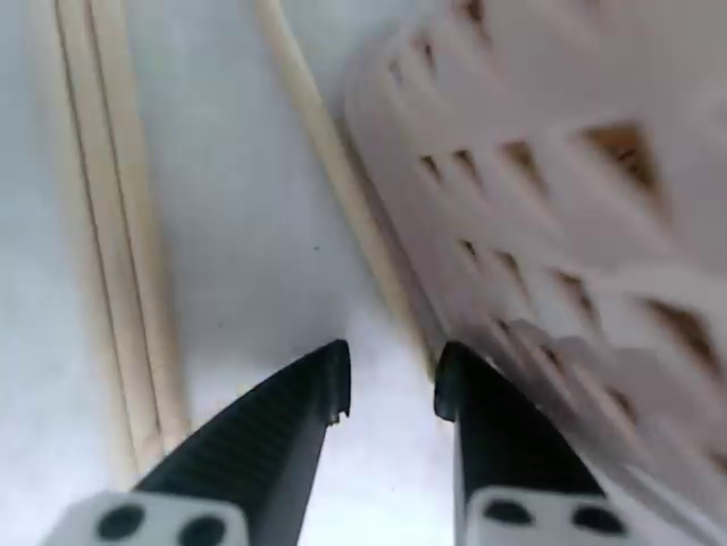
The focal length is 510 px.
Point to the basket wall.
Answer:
(545,226)

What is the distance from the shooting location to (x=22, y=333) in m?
0.121

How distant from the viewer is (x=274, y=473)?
3.47 inches

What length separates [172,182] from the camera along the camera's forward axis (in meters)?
0.122

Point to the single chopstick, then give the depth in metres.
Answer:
(341, 170), 0.131 metres

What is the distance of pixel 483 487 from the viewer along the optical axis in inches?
3.24

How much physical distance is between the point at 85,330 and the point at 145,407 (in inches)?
0.95

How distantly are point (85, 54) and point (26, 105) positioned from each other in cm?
1.7

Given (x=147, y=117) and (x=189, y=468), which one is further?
(x=147, y=117)

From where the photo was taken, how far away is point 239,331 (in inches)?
5.23

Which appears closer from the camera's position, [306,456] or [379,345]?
[306,456]

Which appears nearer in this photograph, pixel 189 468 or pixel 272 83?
pixel 189 468

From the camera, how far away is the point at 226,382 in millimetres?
135

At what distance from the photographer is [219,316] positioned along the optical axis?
0.430 feet

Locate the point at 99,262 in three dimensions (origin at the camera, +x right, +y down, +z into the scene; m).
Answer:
(-0.065, -0.003, 0.122)

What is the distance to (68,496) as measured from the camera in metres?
0.130

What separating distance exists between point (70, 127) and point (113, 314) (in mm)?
44

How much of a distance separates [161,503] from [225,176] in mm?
75

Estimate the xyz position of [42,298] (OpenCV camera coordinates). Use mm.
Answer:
(-78, 6, 121)
